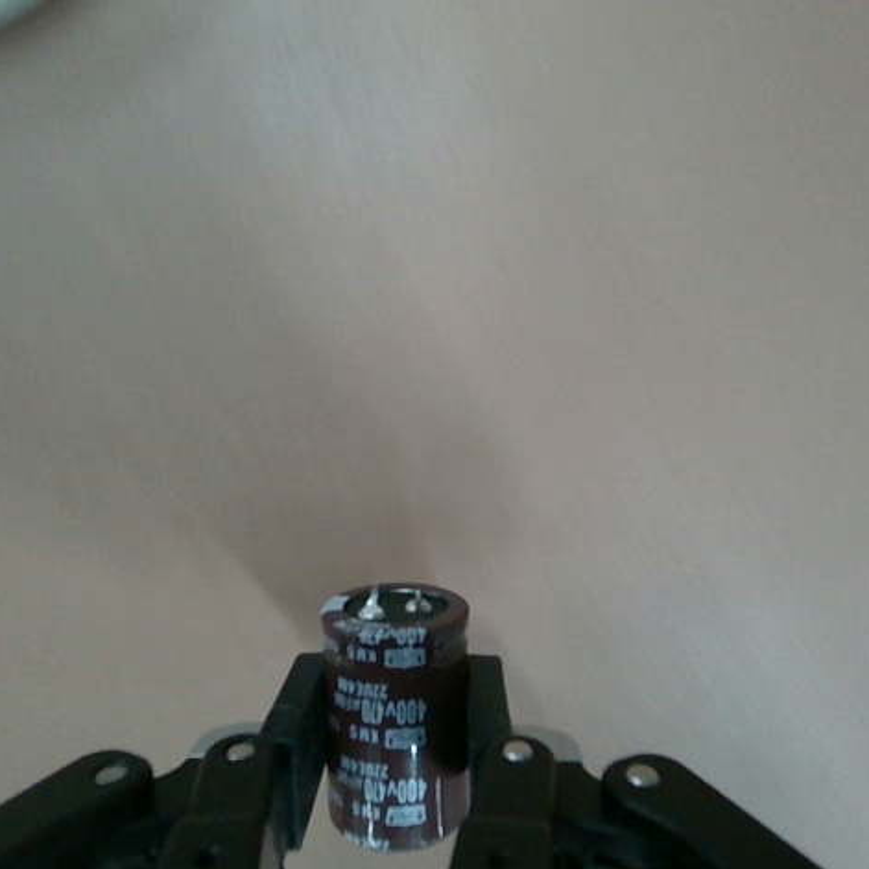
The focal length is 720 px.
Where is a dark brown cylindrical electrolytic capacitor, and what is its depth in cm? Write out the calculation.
Location: (392, 709)
Edge pixels: (393, 583), (401, 849)
Apparent size = √((401 − 393)² + (849 − 583)²) = 266 px
Actual size ≈ 5.3 cm
Depth = focal length × actual size ÷ apparent size = 720 × 5.3 ÷ 266 = 14.3 cm
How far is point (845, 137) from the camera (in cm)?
18.0
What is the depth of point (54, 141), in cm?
18.6
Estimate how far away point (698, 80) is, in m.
0.180
